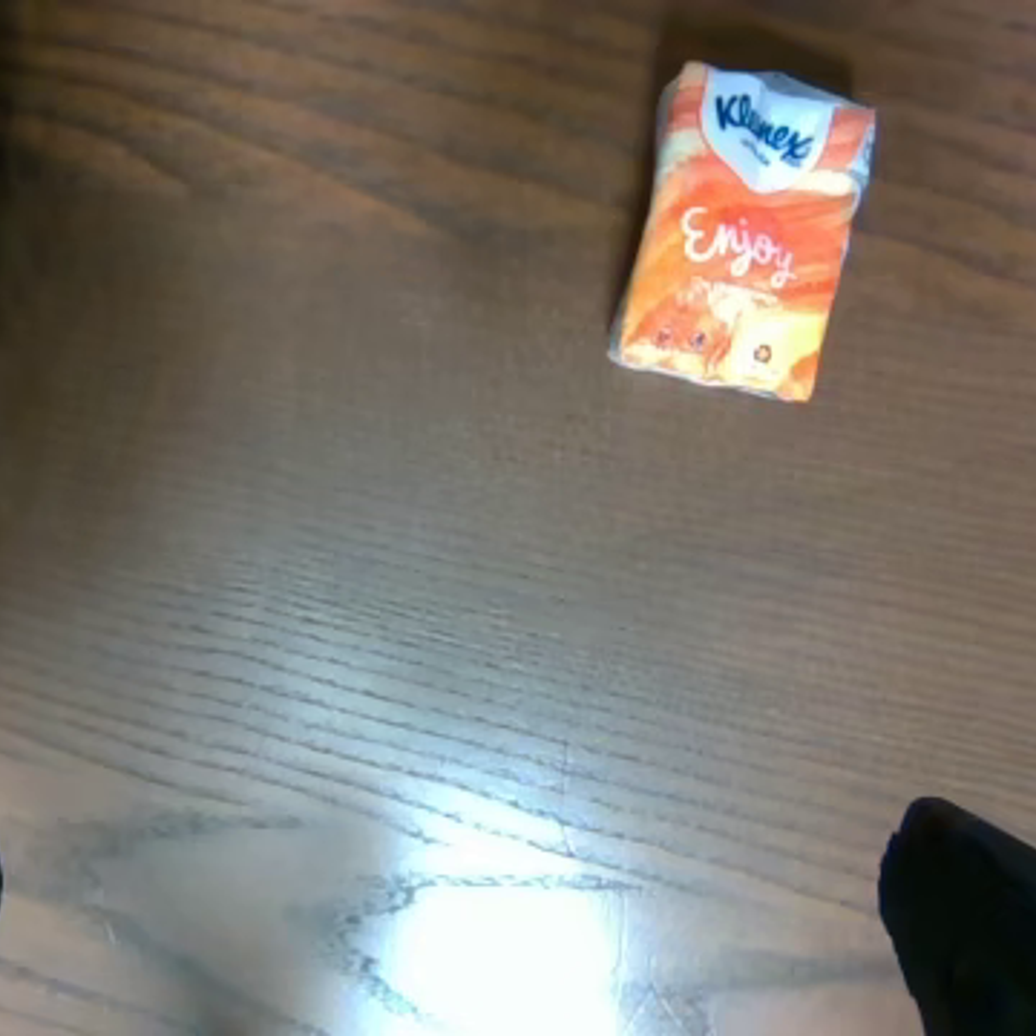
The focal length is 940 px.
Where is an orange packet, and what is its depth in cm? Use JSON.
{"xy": [761, 139], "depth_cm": 22.7}
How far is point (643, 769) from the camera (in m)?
0.281
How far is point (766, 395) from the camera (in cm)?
26.3
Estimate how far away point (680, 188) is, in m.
0.224
